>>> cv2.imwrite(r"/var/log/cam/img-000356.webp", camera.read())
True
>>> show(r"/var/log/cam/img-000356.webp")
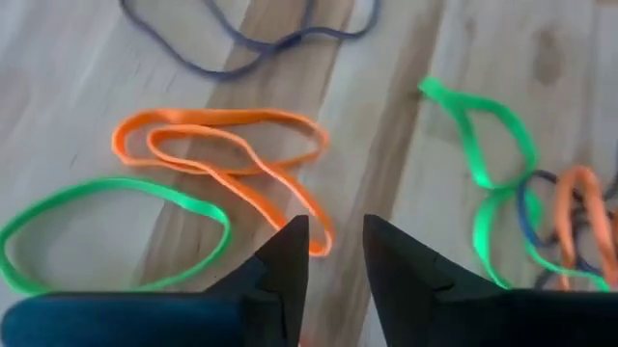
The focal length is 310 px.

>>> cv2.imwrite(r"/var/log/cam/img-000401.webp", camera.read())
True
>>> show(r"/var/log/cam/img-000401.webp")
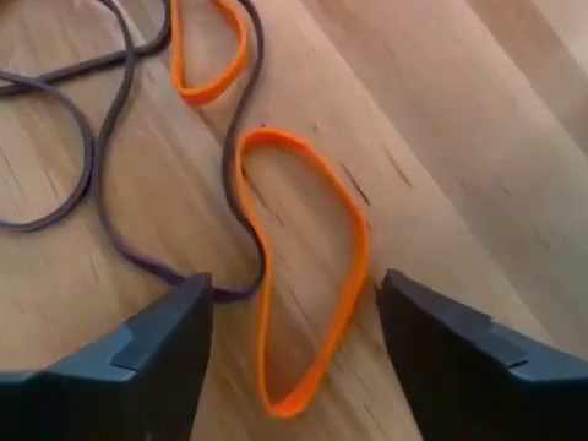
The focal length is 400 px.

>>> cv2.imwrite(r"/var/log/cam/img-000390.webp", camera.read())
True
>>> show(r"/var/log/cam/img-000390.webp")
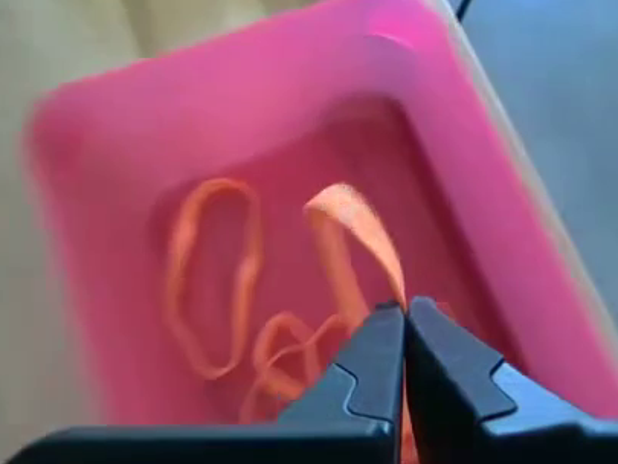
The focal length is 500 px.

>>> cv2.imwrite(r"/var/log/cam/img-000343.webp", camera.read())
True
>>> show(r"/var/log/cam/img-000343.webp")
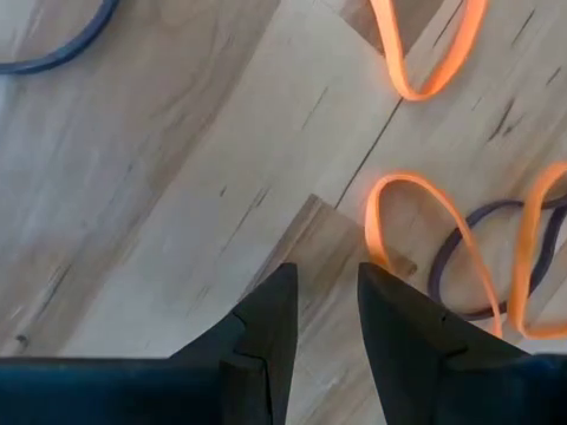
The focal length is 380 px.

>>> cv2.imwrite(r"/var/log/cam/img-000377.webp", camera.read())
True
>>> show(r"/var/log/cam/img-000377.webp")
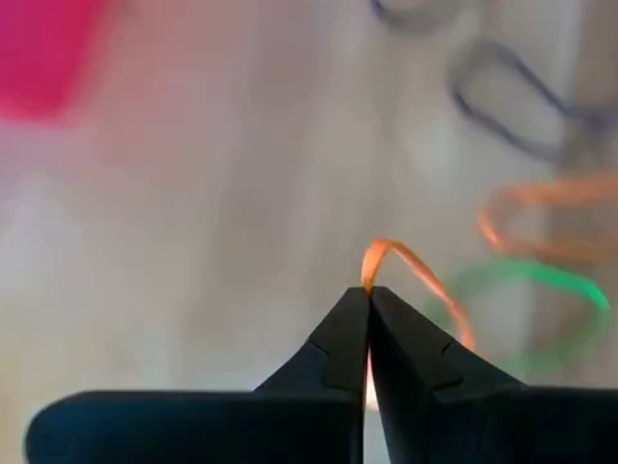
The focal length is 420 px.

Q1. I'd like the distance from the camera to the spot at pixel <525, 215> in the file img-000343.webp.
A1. 11.7 cm

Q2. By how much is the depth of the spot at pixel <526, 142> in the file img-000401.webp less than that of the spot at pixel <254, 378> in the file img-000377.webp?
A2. 4.0 cm

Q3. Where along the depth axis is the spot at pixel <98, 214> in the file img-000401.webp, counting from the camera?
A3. 10.7 cm

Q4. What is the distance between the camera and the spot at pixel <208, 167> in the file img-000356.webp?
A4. 11.8 cm

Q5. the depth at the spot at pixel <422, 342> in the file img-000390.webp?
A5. 8.1 cm

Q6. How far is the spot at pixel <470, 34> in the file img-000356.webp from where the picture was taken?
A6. 16.0 cm

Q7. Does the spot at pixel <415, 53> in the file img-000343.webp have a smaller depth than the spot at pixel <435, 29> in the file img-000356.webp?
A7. Yep

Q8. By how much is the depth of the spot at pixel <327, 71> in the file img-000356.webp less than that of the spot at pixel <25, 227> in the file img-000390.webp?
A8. 7.1 cm

